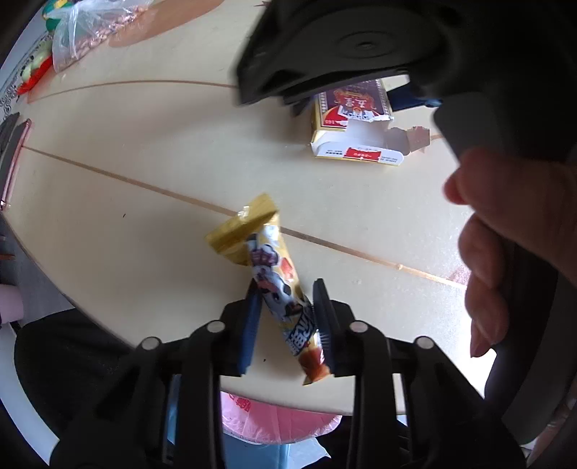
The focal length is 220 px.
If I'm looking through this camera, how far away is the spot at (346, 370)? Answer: The spot at (346, 370) appears at a camera distance of 0.067 meters.
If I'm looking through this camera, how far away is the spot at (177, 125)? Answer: The spot at (177, 125) appears at a camera distance of 0.141 meters.
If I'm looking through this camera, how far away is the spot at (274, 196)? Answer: The spot at (274, 196) appears at a camera distance of 0.137 meters.
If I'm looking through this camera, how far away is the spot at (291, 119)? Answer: The spot at (291, 119) appears at a camera distance of 0.147 meters.
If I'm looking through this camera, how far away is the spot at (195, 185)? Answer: The spot at (195, 185) appears at a camera distance of 0.135 meters.
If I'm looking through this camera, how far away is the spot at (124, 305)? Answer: The spot at (124, 305) appears at a camera distance of 0.119 meters.
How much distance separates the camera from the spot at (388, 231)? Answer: The distance between the lens and the spot at (388, 231) is 0.139 meters.
